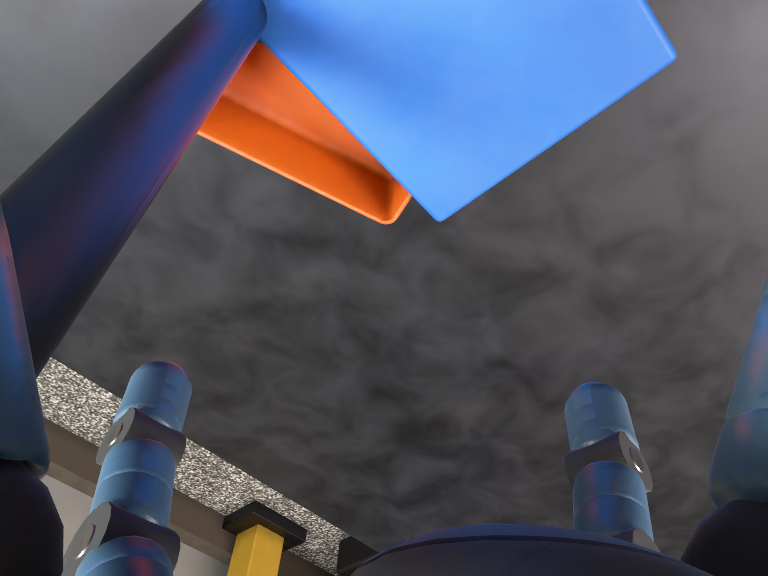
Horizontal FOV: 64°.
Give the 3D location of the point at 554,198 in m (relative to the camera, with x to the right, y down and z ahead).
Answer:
(0.116, -0.061, 0.415)

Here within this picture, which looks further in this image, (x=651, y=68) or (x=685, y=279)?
(x=685, y=279)

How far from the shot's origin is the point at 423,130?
1.055ft

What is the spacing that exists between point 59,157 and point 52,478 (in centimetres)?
224.3

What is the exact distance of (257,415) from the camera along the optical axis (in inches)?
22.71

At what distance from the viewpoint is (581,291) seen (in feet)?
1.52

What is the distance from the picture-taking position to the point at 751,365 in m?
0.06

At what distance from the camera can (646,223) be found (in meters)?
0.42

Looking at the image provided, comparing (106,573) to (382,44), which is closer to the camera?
(106,573)

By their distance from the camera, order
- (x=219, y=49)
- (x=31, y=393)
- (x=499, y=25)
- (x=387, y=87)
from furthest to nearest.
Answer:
(x=387, y=87) → (x=499, y=25) → (x=219, y=49) → (x=31, y=393)

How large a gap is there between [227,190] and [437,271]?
162 mm

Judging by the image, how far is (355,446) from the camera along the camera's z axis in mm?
600

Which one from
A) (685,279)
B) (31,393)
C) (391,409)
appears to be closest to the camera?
(31,393)

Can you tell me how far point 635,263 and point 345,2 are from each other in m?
0.28

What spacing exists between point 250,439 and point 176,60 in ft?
1.52

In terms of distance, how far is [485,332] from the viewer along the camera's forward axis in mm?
496

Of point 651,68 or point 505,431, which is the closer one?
point 651,68

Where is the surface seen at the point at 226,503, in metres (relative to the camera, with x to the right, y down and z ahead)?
(-0.579, 0.792, 2.251)

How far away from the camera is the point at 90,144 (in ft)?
0.50

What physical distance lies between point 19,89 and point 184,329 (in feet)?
0.70

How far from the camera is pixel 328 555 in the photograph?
245.9 centimetres

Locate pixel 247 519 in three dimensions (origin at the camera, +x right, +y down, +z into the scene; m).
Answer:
(-0.495, 0.839, 2.220)

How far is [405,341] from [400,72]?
254mm
